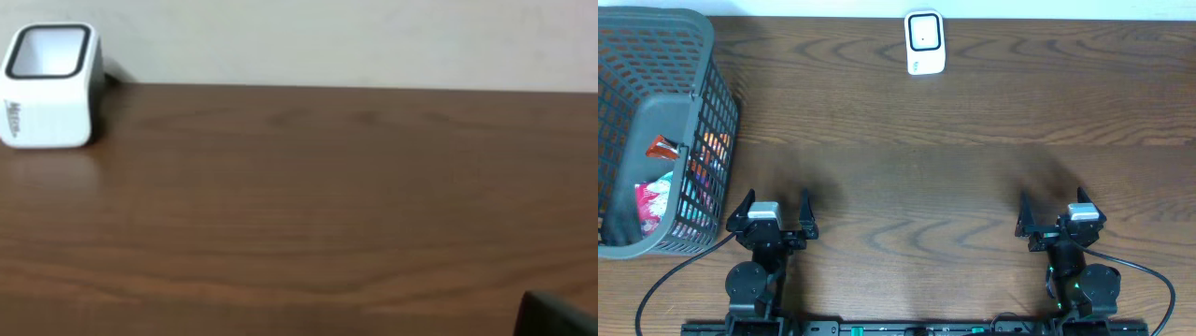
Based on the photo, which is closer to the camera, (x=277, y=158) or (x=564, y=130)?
(x=277, y=158)

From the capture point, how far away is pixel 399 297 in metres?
0.33

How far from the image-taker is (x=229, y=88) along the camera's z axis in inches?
23.44

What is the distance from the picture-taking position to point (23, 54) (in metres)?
0.46

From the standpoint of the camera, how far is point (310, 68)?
1.967 feet

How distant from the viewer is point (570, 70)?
2.024ft

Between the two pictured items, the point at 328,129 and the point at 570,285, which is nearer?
the point at 570,285

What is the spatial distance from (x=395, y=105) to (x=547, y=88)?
19.0 centimetres

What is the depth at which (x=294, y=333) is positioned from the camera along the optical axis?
0.987 ft

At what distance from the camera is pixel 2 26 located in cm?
55.1

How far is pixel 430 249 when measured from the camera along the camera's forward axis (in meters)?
0.37

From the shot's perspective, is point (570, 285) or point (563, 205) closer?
point (570, 285)

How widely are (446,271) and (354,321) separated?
0.08 meters

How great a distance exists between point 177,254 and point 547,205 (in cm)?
29.2

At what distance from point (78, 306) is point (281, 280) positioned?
0.421ft

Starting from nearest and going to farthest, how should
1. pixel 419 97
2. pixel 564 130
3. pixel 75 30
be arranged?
pixel 75 30, pixel 564 130, pixel 419 97

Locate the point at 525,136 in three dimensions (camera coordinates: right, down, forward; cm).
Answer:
(22.1, -3.2, 53.2)

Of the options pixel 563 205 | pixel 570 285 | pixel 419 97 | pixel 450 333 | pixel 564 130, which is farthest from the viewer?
pixel 419 97

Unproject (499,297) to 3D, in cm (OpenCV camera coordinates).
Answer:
(12.5, 8.1, 33.8)

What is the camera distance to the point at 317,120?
535mm

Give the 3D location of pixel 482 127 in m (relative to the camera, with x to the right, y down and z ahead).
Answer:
(0.184, -0.041, 0.544)

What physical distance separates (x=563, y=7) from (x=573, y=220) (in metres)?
0.28

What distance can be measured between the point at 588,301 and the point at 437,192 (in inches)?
5.21
